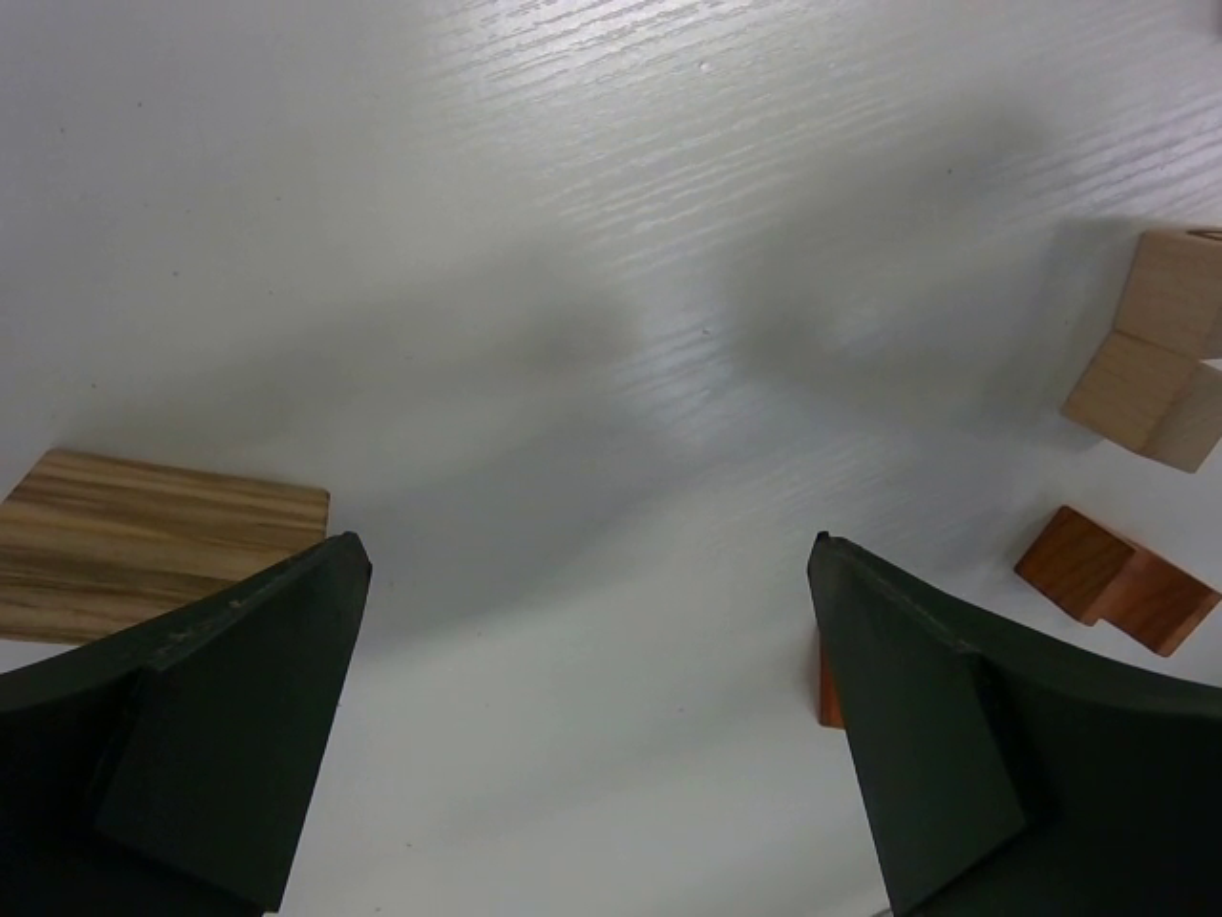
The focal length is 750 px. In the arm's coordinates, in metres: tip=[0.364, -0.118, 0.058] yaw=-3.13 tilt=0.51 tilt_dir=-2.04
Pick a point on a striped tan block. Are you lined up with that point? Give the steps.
Striped tan block: at (153, 535)
Going straight down, the gripper lands at: (541, 452)
Error right in the picture ≈ -0.083 m
Error up in the picture ≈ 0.005 m (as if seen from straight overhead; perspective puts the point's pixel below the landing spot)
Picture right, in the arm's axes = (cos(yaw), sin(yaw)) = (cos(-3.13), sin(-3.13)) = (-1.000, -0.012)
Picture up, in the arm's axes = (-sin(yaw), cos(yaw)) = (0.012, -1.000)
Move = error right × picture right + error up × picture up = -0.083 × (-1.000, -0.012) + 0.005 × (0.012, -1.000) = (0.083, -0.004) m
New position = tip + move = (0.364, -0.118) + (0.083, -0.004) = (0.447, -0.122) m
Length of the move = √(0.083² + (-0.004)²) = 0.083 m
Lined up (within 0.02 m)? 0.083 ≥ 0.02, so no
